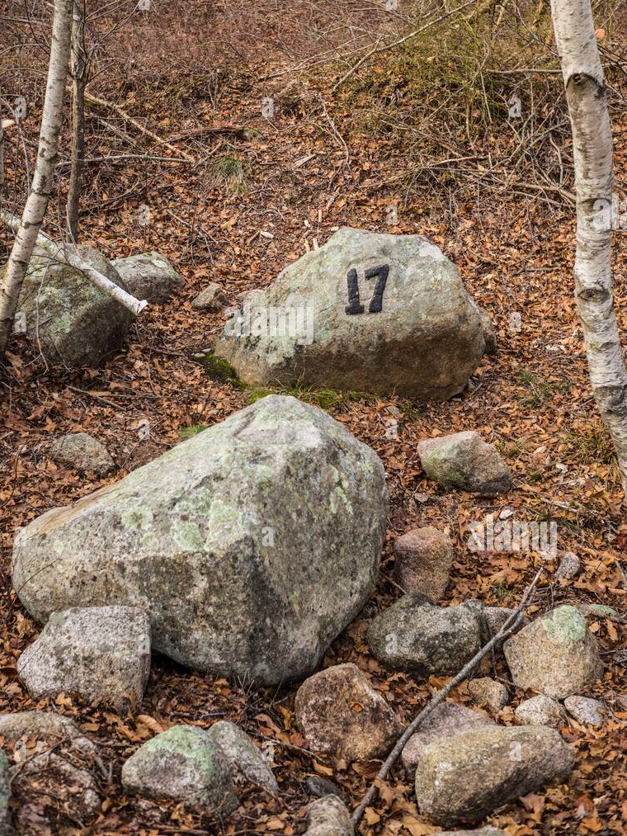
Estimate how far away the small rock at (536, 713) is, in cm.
399.0
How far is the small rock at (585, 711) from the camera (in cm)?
398.4
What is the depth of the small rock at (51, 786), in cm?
314.6
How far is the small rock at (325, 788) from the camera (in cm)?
357.4
